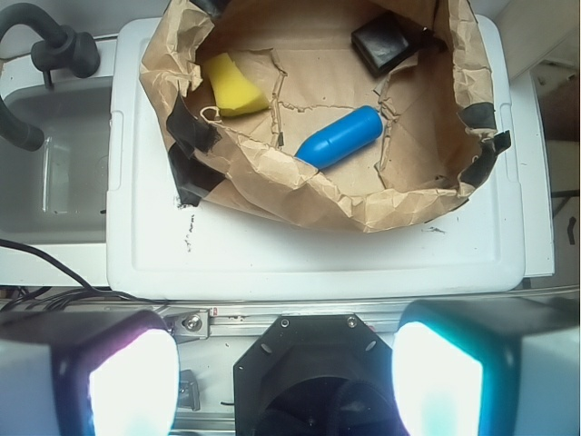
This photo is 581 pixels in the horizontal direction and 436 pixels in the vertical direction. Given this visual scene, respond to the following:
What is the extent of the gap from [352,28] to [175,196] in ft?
0.85

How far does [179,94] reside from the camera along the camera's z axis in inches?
7.94

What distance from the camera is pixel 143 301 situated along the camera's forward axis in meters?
0.32

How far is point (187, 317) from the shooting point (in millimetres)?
315

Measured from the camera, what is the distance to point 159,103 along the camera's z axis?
0.695 ft

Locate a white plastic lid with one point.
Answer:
(300, 250)

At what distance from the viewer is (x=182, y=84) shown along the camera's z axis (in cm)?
20.6

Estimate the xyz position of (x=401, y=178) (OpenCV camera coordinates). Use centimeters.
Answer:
(12.4, -4.3, 29.4)

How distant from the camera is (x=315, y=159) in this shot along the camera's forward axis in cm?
28.1

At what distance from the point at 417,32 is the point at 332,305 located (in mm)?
289

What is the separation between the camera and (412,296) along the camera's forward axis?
1.005 feet

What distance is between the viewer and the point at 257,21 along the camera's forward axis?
0.30 metres

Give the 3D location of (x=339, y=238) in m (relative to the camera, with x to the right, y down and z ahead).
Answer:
(0.065, 0.017, 0.309)

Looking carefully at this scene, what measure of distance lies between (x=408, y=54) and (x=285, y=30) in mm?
128

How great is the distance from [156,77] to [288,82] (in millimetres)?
147
